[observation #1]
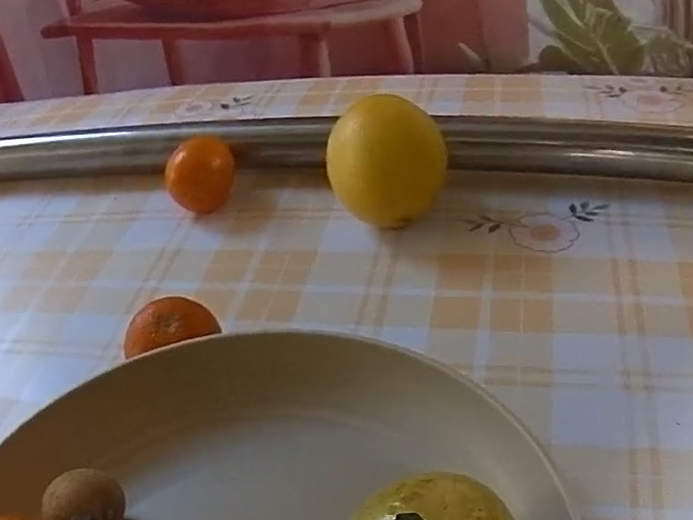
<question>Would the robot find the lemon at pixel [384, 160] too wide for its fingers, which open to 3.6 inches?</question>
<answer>No.</answer>
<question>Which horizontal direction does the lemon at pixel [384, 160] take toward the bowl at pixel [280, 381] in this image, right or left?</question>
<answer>Left.</answer>
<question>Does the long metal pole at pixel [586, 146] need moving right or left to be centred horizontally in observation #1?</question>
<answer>Left.</answer>
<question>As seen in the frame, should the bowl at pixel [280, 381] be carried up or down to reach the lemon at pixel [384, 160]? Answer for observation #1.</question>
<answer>Up.</answer>
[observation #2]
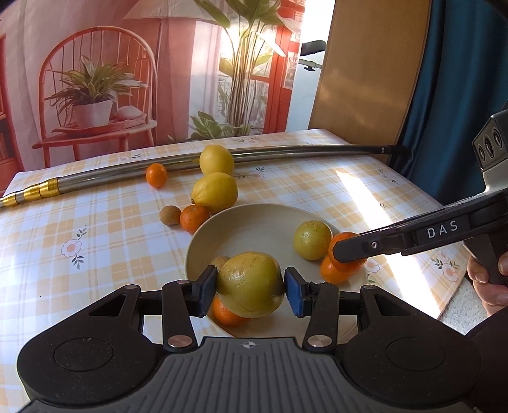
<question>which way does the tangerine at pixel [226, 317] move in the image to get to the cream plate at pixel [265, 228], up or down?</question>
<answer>Up.</answer>
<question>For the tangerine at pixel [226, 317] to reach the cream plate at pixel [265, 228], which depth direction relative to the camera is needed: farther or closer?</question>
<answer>Farther.</answer>
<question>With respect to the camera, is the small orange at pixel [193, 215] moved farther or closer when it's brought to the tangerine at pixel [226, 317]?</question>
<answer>Closer.</answer>
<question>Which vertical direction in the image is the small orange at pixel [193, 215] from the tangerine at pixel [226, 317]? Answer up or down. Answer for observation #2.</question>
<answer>Up.</answer>
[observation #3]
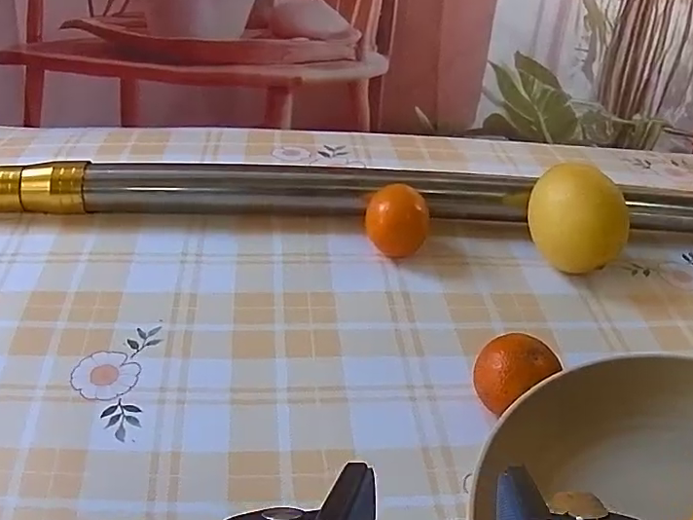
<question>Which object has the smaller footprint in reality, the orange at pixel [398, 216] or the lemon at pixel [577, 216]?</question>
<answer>The orange.</answer>
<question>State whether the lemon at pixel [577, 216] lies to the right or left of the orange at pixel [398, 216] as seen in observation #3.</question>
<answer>Right.</answer>
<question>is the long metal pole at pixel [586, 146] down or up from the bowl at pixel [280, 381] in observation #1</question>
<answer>Up.</answer>
